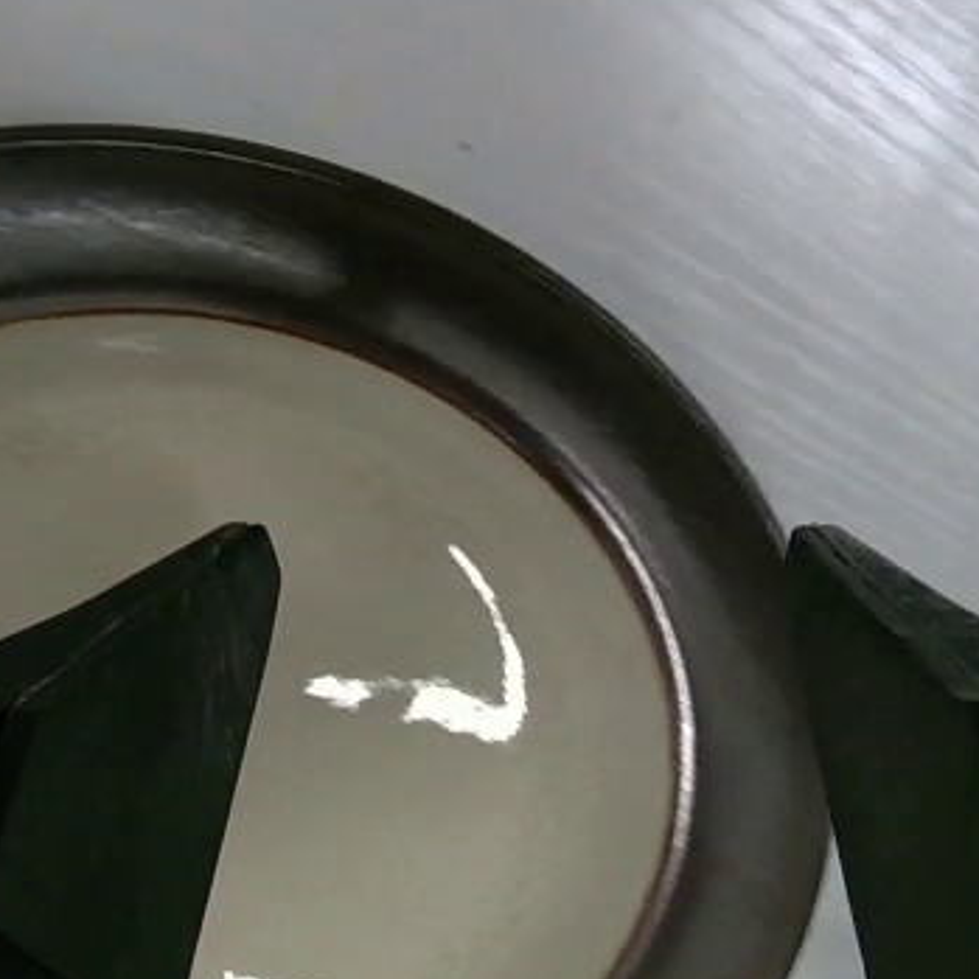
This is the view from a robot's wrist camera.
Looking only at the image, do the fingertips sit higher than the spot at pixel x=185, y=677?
Yes
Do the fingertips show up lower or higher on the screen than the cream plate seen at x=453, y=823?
Higher
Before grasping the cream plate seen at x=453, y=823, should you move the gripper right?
No
